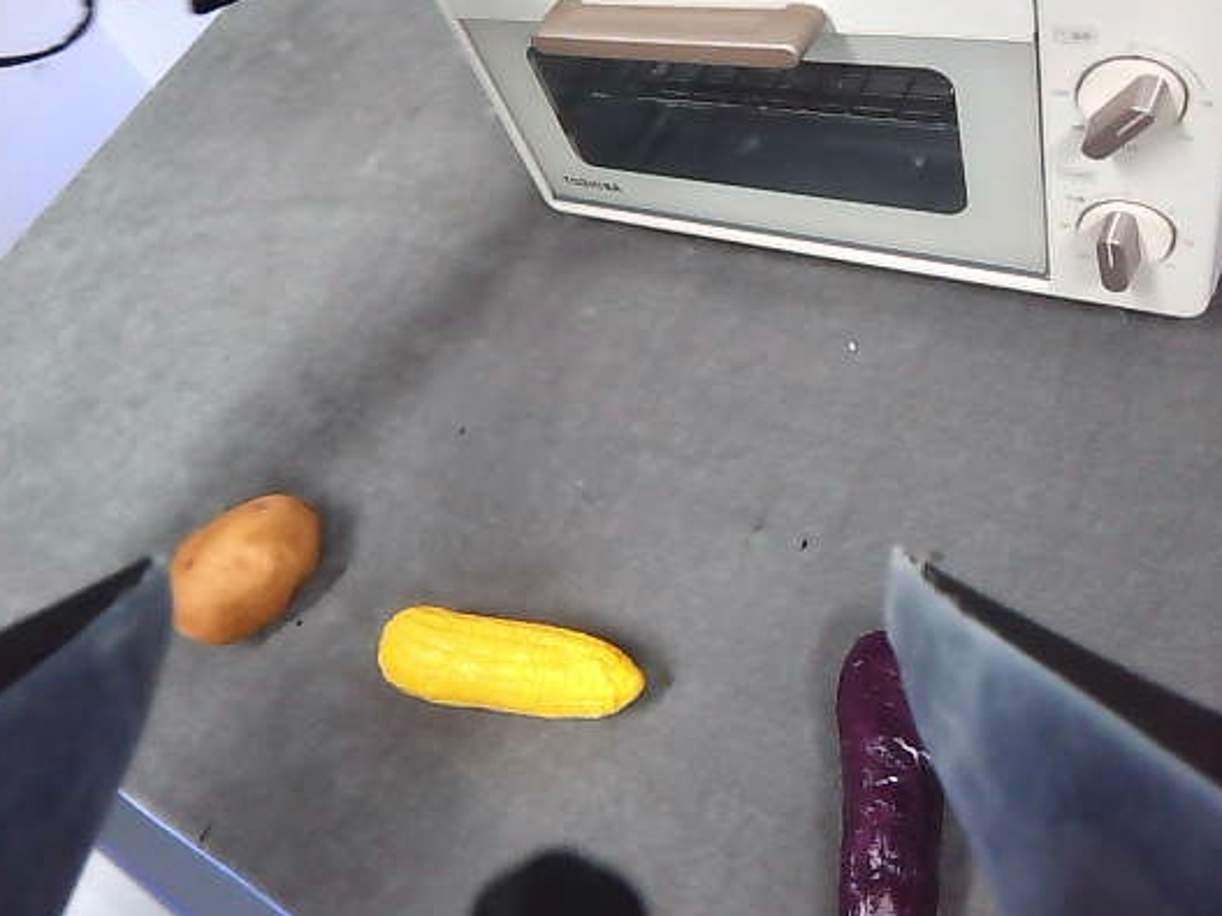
Which way, rightward or leftward in the camera's view, must the handle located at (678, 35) be slid to knock into the yellow corn cob?
Answer:
Leftward.
Suppose the robot wants the eggplant to leave its view as fast as possible. Should it rotate the camera left or right?
Answer:
Left.
Seen from in front of a backlit sign showing this photo, does the handle appear to the left or right of the yellow corn cob?
Answer:
Right.
In a coordinate system for this image where y increases upward, would the eggplant get a higher y value than the yellow corn cob?
Answer:
No.
If I add a logo on one half, which half makes it overlap the eggplant, left or right?
Answer:
Right.
